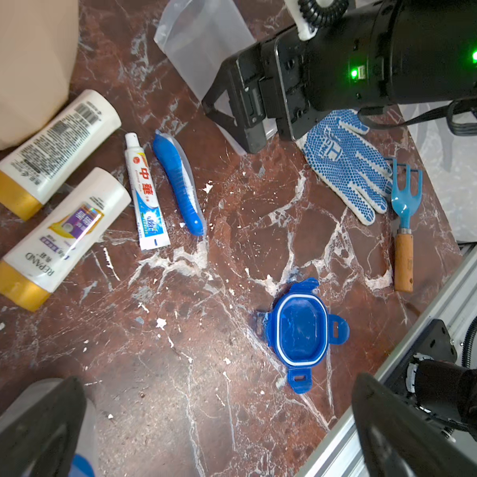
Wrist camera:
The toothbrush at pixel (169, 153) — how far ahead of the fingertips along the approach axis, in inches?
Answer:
Roughly 8.4 in
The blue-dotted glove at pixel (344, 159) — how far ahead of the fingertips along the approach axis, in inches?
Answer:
Roughly 12.6 in
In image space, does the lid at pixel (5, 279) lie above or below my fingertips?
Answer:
Above
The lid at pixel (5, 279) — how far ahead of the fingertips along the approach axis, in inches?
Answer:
Roughly 4.0 in
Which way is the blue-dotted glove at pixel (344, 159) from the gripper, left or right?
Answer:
Right
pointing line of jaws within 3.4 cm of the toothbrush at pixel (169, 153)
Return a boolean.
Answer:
False
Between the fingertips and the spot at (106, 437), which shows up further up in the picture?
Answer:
The fingertips
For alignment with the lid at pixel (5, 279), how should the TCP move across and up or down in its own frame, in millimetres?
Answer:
Left by 156 mm, down by 27 mm
